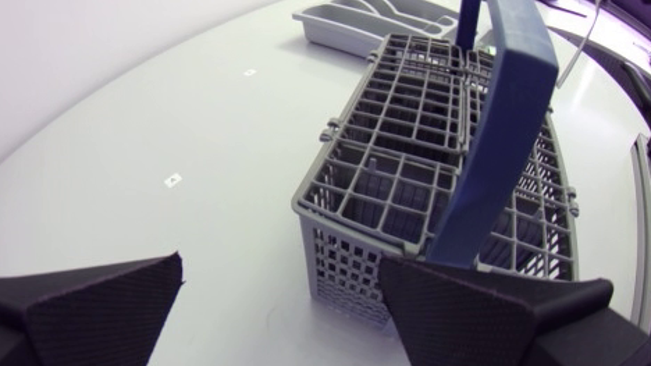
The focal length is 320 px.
Depth comparison of pixel x=109, y=120 and pixel x=405, y=309: the farther is pixel x=109, y=120.
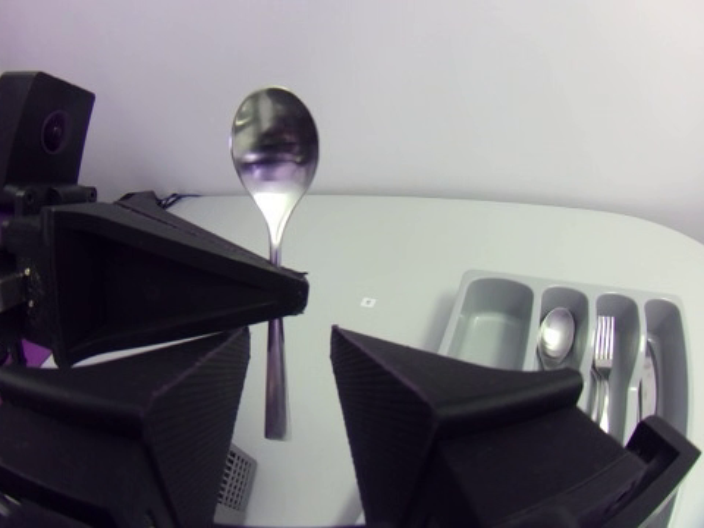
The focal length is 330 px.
Depth comparison of pixel x=87, y=424 and pixel x=192, y=57: the farther is pixel x=192, y=57.
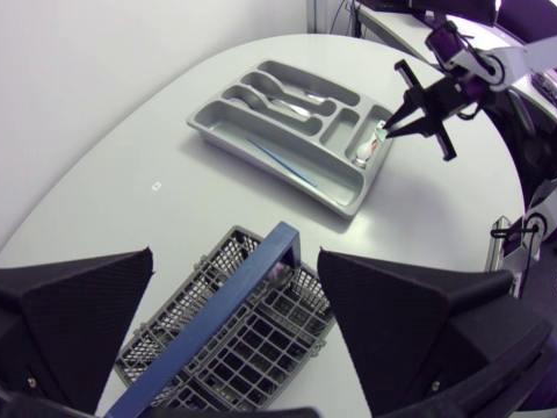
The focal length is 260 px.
Depth comparison of pixel x=320, y=47 and pixel x=228, y=245: the farther is pixel x=320, y=47.
